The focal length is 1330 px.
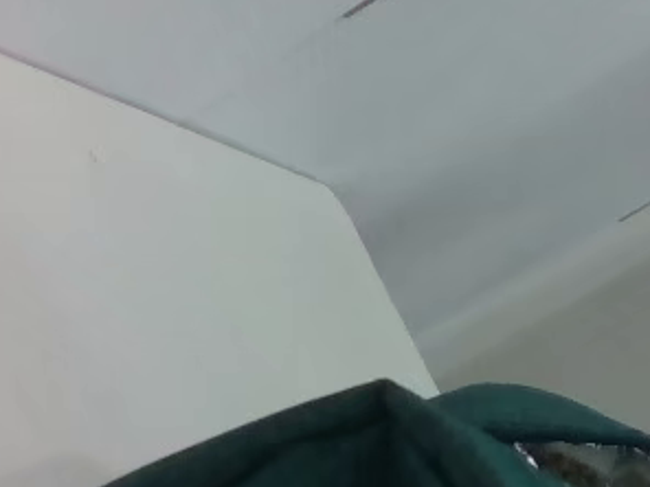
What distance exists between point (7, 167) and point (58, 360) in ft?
0.276

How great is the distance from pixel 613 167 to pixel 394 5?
19.08 inches

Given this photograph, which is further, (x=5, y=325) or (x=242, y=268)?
(x=242, y=268)

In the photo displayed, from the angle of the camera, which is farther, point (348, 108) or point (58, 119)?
point (348, 108)

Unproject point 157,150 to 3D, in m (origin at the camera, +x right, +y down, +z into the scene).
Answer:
(-0.078, -0.043, 0.635)

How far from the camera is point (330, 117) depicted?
0.746 m

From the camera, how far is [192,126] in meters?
0.680

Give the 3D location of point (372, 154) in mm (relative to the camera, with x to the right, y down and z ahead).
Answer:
(29, -55, 826)

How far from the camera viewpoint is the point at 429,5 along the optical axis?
673 mm

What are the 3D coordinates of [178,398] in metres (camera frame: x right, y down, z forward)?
(-0.056, 0.059, 0.512)

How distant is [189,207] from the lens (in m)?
0.633

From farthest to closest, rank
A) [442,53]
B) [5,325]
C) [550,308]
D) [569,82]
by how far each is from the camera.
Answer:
[550,308] > [569,82] > [442,53] > [5,325]

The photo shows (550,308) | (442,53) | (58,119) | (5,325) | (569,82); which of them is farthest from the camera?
(550,308)

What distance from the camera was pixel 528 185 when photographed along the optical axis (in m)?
1.024

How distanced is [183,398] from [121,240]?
74 millimetres

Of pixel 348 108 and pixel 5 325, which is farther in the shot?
pixel 348 108

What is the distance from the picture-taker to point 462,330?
1396 mm

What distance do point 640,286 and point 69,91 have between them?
1.024 m

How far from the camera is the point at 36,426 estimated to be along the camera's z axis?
1.367ft

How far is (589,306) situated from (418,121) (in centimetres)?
75.0

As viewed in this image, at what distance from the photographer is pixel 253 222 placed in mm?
699

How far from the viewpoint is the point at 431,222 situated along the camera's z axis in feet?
3.293

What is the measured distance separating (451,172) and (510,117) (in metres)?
0.066
